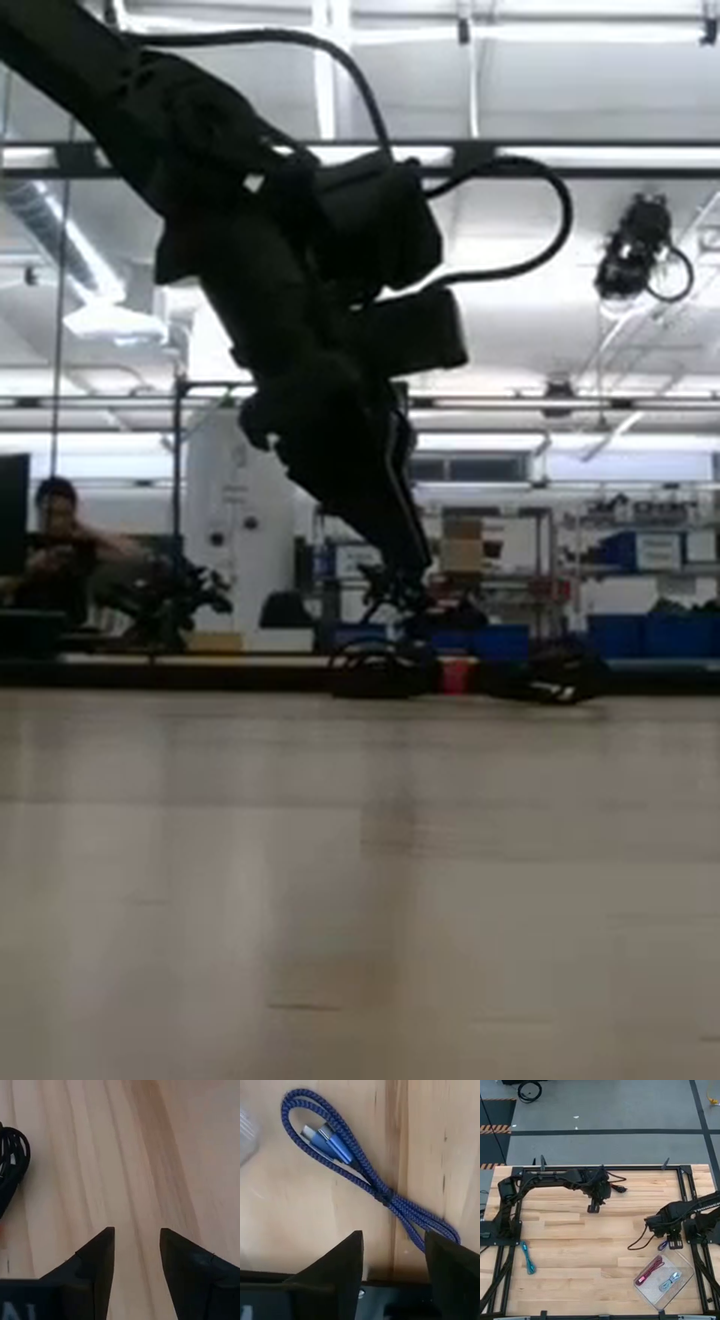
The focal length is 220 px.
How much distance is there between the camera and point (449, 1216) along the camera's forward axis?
0.496 ft

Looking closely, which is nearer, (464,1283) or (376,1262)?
(464,1283)

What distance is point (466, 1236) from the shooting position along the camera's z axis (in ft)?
0.52

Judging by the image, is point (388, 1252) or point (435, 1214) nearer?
point (435, 1214)

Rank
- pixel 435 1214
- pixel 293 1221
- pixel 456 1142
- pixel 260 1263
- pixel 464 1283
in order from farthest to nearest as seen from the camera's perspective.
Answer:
pixel 260 1263, pixel 293 1221, pixel 435 1214, pixel 456 1142, pixel 464 1283

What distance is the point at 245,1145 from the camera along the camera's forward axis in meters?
0.14

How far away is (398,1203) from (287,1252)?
0.11 meters

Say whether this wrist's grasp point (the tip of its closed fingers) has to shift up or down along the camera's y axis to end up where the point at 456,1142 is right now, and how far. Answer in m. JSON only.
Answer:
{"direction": "up", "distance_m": 0.053}

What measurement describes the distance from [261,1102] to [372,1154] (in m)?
0.07

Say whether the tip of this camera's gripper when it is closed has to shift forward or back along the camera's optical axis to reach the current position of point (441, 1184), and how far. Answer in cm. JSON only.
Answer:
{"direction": "forward", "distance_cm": 3.1}

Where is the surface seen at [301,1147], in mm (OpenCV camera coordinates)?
(-35, -32, 133)

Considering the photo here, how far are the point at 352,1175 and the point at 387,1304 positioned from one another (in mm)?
114

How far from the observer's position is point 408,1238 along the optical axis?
167mm

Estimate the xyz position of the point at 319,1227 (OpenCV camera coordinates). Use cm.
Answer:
(-3.1, 2.1, 17.4)

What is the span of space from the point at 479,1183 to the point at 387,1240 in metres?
0.08

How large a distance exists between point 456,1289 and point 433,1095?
9.5 centimetres

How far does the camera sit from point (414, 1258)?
0.18 m

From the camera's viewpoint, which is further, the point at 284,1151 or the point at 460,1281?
the point at 284,1151

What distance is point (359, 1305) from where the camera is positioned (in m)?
0.18

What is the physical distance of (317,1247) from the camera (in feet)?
0.61

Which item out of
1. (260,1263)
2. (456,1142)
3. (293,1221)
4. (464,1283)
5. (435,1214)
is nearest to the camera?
(464,1283)

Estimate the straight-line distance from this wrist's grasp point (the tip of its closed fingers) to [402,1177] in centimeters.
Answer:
4.8

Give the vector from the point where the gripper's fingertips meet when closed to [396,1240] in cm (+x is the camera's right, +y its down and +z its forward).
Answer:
(1.0, 1.3, 6.3)

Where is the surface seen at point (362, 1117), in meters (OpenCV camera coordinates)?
(0.002, -0.047, 0.124)

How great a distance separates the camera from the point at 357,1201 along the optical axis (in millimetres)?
156

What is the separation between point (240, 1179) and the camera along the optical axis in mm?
160

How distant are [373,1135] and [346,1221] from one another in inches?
2.73
